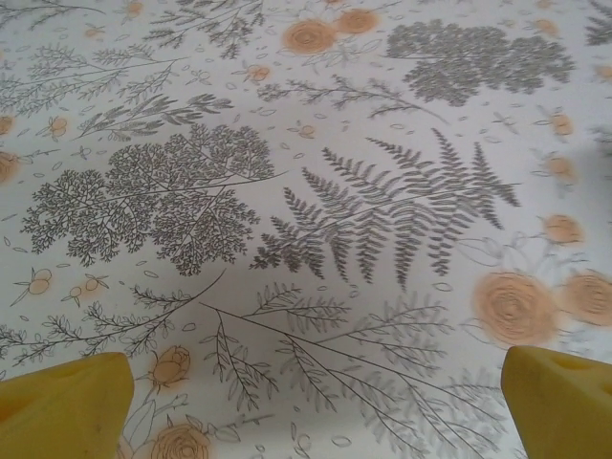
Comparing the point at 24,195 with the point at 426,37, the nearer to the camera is the point at 24,195.
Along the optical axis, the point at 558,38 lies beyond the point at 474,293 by 8.1 cm.
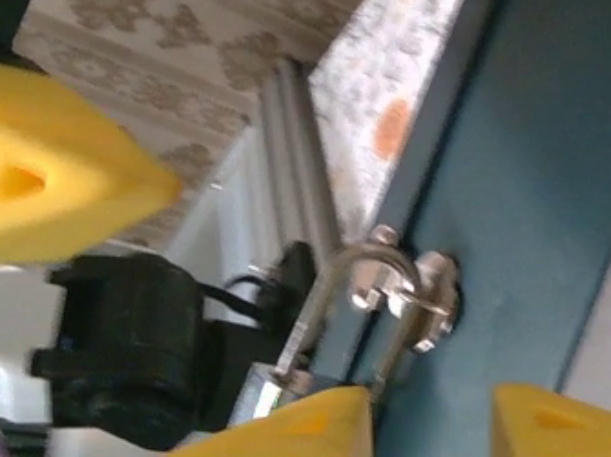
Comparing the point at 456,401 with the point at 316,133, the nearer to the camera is the point at 456,401.
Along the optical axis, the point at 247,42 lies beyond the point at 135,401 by 27.3 cm.
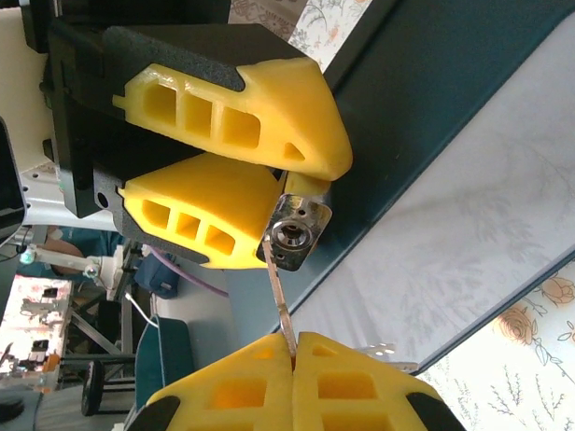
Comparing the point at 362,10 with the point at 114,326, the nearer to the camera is the point at 362,10.
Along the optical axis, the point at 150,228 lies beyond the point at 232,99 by 3.3 cm.
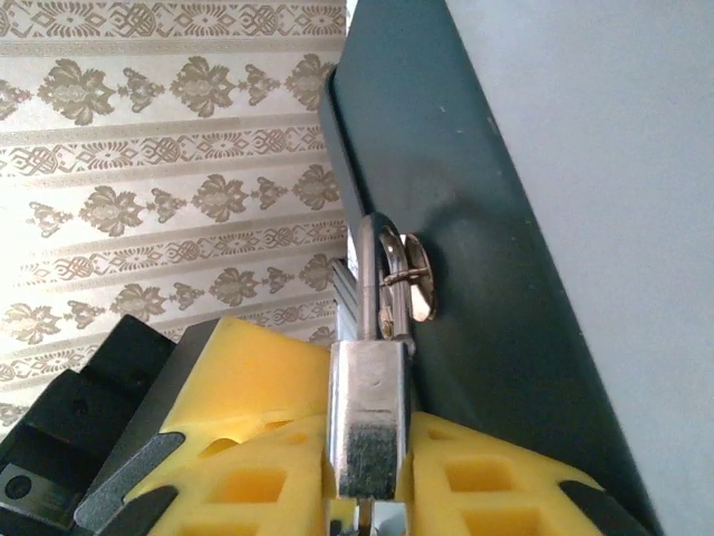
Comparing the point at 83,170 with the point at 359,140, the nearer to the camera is the point at 359,140.
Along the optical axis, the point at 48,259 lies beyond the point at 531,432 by 46.7 cm.
